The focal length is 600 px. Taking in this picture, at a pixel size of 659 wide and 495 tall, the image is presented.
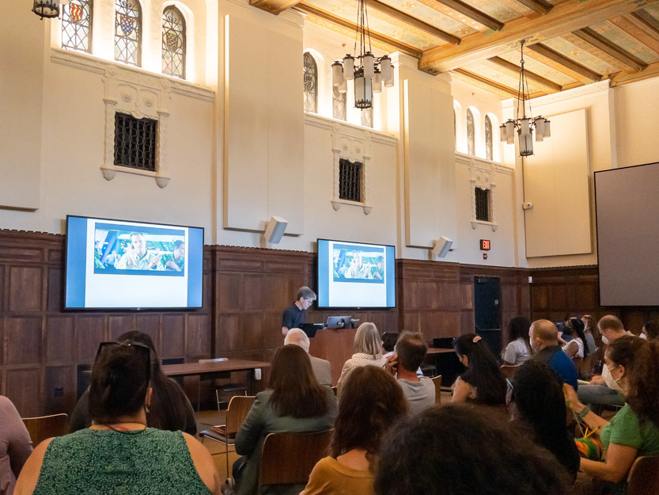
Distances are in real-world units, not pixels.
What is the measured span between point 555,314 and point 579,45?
18.3 feet

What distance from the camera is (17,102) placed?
21.5 ft

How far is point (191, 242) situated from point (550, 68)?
870cm

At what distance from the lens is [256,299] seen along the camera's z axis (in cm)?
870

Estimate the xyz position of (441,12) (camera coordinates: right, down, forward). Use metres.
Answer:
(1.83, -3.84, 9.97)

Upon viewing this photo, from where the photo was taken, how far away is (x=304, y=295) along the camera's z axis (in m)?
8.18

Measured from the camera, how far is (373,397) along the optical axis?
2.15m

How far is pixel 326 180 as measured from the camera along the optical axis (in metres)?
10.0

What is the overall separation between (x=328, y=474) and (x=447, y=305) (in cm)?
1006

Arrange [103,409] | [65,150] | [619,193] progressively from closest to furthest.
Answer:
[103,409] < [65,150] < [619,193]

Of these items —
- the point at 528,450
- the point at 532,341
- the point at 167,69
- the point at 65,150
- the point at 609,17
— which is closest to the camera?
the point at 528,450

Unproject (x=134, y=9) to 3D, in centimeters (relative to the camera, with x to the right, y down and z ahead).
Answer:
(-264, -323, 801)

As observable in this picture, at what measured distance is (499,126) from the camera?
558 inches

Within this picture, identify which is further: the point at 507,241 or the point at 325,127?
the point at 507,241

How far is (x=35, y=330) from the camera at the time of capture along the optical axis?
21.5 ft

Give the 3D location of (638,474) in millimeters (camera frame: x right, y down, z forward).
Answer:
(1332, 981, 2672)

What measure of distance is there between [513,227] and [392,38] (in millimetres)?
5508

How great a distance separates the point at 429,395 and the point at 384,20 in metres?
8.04

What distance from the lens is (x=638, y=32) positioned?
11079mm

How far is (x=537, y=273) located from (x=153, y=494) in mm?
13318

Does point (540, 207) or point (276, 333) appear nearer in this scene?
point (276, 333)

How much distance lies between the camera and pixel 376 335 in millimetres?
4818
